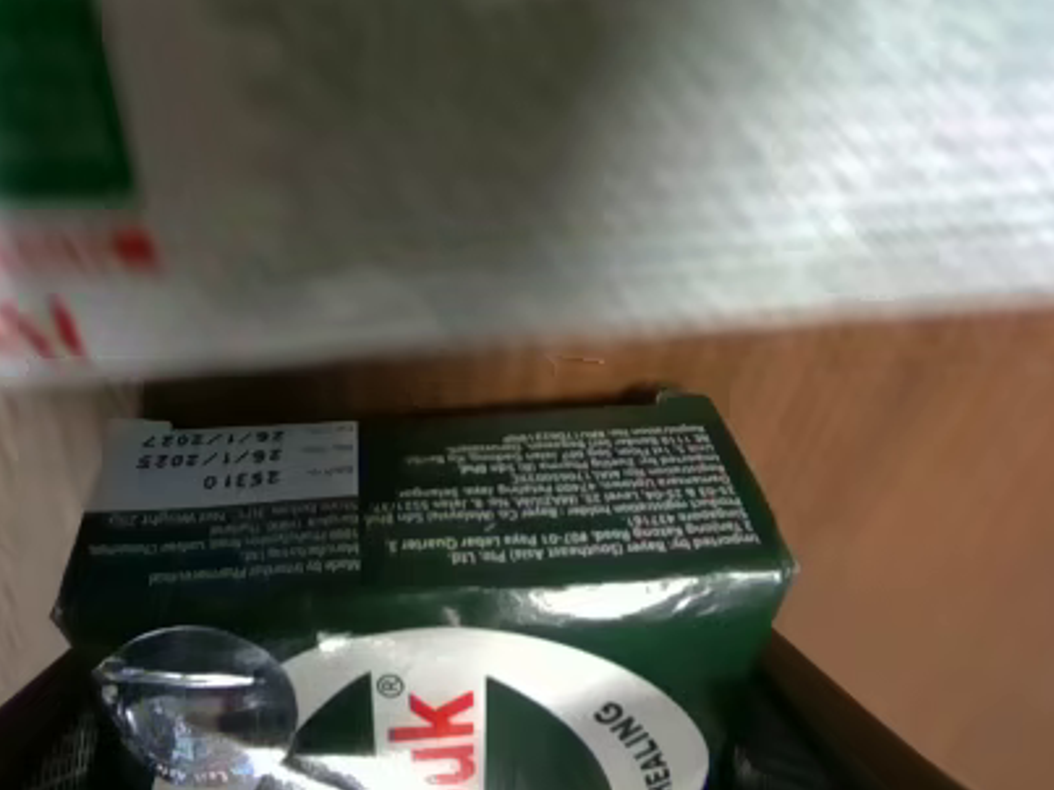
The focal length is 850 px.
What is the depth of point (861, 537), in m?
0.121
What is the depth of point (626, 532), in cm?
6.9
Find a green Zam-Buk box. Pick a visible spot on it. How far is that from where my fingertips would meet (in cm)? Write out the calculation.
Where the fingertips would meet: pixel (429, 647), depth ~ 9.5 cm
Green Zam-Buk box: pixel (422, 616), depth ~ 6.5 cm
Ahead = object depth - fingertip depth = 6.5 - 9.5 = -3.0 cm
Right of the fingertips ~ 0.0 cm
Down from the fingertips ~ -1.3 cm
Straight-line distance = sqrt(ahead**2 + right**2 + down**2) = sqrt((-3.0)**2 + 0.0**2 + (-1.3)**2) = 3.3 cm
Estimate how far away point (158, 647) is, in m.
0.064
